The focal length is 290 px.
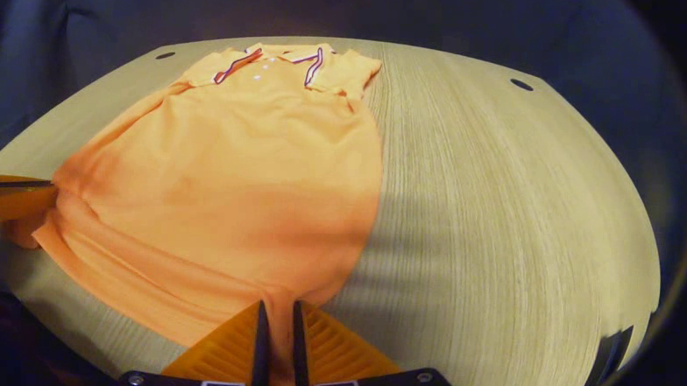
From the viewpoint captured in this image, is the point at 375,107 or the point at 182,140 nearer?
the point at 182,140

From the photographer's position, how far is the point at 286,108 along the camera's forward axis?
27.7 centimetres

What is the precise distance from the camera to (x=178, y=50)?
0.533m

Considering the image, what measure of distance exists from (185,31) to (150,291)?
2.625ft

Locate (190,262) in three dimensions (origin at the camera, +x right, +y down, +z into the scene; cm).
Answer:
(-9.0, 4.9, 14.7)

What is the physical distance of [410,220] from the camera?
19.4cm

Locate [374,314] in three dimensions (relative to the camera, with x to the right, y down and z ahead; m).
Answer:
(0.021, 0.075, 0.143)

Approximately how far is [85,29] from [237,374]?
0.909 m

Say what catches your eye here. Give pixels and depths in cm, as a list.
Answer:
- table (500, 221): 20.0 cm
- shirt (238, 184): 19.9 cm

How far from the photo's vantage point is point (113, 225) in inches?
5.98

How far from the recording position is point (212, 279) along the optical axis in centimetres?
14.0

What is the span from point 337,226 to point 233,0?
27.07 inches

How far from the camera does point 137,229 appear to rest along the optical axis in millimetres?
155

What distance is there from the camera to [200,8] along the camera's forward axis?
0.512 m

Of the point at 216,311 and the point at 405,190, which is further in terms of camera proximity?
the point at 405,190

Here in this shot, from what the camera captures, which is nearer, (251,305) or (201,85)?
(251,305)

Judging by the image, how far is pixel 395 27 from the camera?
0.536 meters

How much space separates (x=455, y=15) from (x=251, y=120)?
553mm
